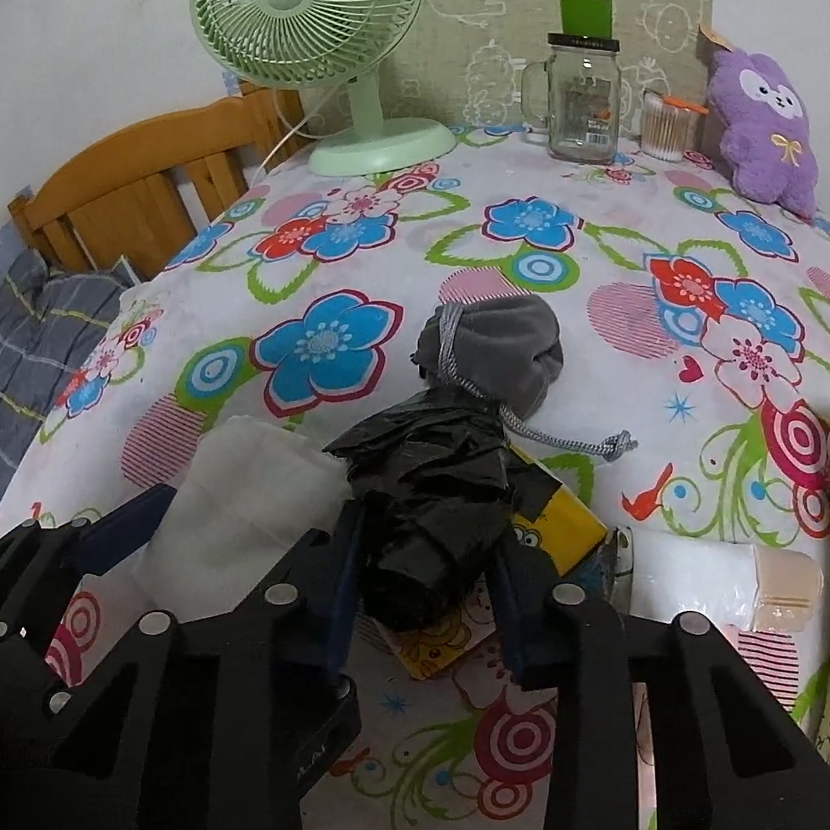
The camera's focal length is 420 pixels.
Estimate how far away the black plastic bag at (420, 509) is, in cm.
10.8
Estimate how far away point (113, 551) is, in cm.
12.2
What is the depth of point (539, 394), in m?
0.167
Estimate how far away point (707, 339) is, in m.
0.197
